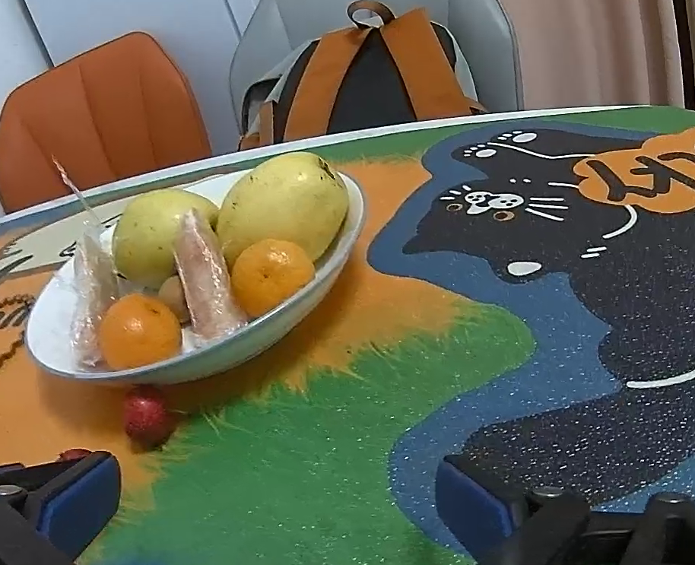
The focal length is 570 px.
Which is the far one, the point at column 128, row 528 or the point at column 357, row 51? the point at column 357, row 51
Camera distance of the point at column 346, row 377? 24.9 cm
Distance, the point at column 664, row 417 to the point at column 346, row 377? 13.7 cm
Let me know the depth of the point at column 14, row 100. 106.1 cm
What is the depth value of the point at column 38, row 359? 25.1 cm
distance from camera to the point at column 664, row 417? 18.5 cm
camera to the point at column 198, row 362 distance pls 22.9 cm
